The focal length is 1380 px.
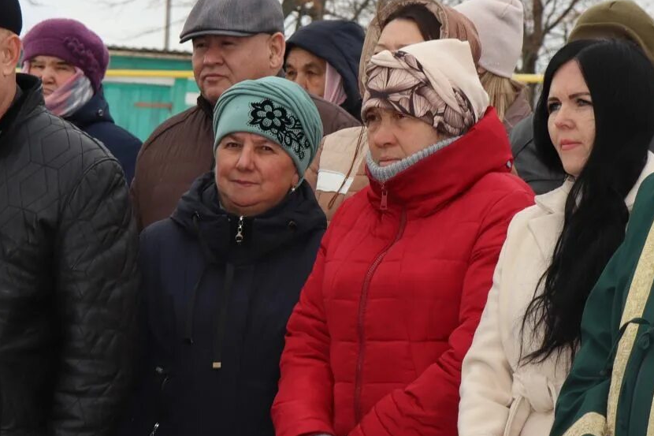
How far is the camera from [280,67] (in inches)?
188

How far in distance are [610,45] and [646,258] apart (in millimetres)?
831

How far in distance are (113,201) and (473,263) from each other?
88 cm

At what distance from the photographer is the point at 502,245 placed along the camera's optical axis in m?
3.19

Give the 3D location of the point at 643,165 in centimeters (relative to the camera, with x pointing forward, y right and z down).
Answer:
(320, 74, -12)

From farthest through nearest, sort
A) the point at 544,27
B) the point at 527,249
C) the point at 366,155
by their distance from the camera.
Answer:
the point at 544,27
the point at 366,155
the point at 527,249

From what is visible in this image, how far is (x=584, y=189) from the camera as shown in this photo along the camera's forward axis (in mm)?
3127

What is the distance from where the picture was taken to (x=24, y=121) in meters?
3.42

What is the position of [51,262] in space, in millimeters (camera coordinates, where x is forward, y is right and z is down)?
(3299, -651, 106)

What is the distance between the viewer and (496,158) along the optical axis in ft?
11.2

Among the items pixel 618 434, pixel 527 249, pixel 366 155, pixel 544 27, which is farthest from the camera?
pixel 544 27

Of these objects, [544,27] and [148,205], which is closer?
[148,205]

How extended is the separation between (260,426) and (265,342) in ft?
0.67

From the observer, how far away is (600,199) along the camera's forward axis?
10.2 feet

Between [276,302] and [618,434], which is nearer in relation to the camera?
[618,434]

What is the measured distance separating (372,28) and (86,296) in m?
1.76

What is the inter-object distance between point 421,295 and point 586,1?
3392 centimetres

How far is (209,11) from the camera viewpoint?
14.8 ft

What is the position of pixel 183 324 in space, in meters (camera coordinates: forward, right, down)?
(3.44, -0.35, 0.26)

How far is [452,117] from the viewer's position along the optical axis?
3357 millimetres

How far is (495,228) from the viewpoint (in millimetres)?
3233

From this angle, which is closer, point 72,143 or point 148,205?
point 72,143

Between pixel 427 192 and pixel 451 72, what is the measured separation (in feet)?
1.04
